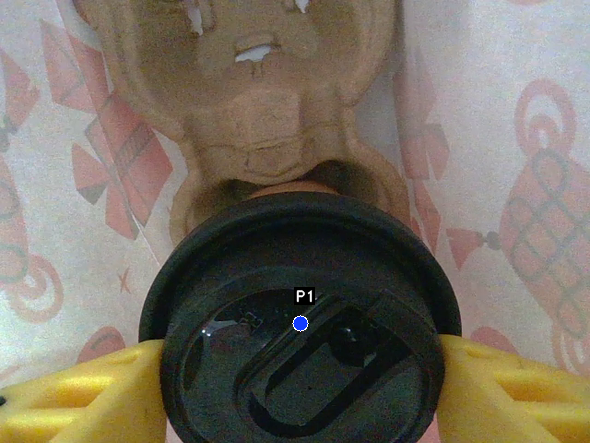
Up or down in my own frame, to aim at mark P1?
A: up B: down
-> A
